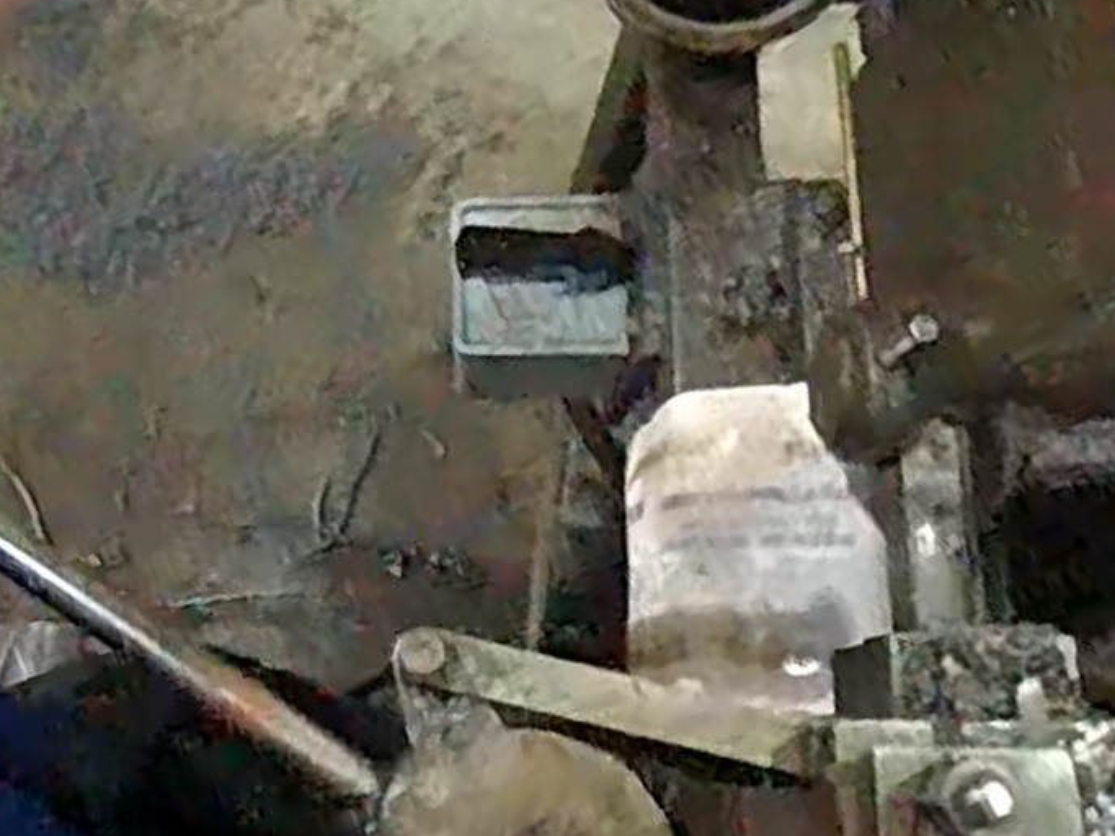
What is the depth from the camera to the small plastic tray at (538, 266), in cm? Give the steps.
Edges: (451, 273), (629, 273)
Real size across the line of sight ≈ 9.3 cm
Size in the image = 629 - 451 = 178 px
Focal length ≈ 1310 px
Distance from the camera = focal length · real size / size in the image = 1310 · 9.3 / 178 = 68.4 cm
